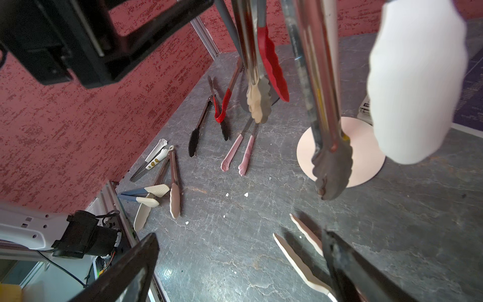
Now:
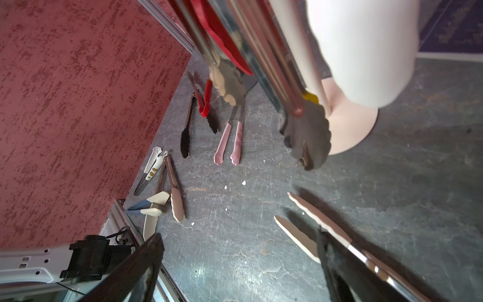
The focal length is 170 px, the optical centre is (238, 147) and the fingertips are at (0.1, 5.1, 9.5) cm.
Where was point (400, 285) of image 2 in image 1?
out of view
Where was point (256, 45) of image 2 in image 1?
[316, 84]
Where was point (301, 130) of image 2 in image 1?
[329, 164]
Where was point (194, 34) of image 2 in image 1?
[248, 58]
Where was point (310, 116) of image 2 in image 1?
[339, 154]
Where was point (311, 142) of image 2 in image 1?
[331, 175]
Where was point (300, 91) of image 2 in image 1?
[339, 131]
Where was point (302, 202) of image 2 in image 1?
[303, 226]
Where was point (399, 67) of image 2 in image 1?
[434, 133]
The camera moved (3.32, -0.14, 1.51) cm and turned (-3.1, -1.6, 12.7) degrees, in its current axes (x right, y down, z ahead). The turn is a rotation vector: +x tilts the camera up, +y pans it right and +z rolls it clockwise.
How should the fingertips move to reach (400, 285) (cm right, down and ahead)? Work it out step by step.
Same point in image 1: out of view, so can't triangulate
Depth ≈ 16.8 cm
Right of the camera ≈ 16.1 cm
Down from the camera ≈ 12.8 cm
Offset = (right, down, depth) - fingertips = (16.1, 12.8, 16.8) - (0.1, 5.1, 9.5) = (16.0, 7.7, 7.3) cm
Between the fingers? no
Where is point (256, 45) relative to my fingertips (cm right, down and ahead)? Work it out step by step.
Same point in image 1: (316, 84)
Lens distortion: small
With the camera's turn undone = (316, 84) rotated by (3.1, 1.6, -12.7) degrees = (306, 56)
Parallax in x = 306 - 256 = 50 px
Pixels from centre = 306 - 238 = 68 px
Depth = (focal length * move right - pixels from centre * move ahead) / parallax = (170 * 3.32 - 68 * 1.51) / 50 = (564.4 - 102.68) / 50 = 461.72 / 50 = 9.2 cm
Right of the camera ≈ 1.0 cm
Down from the camera ≈ -5.2 cm
Offset = (right, down, depth) - fingertips = (1.0, -5.2, 9.2) - (0.1, 5.1, 9.5) = (0.9, -10.3, -0.3) cm
Between the fingers? no
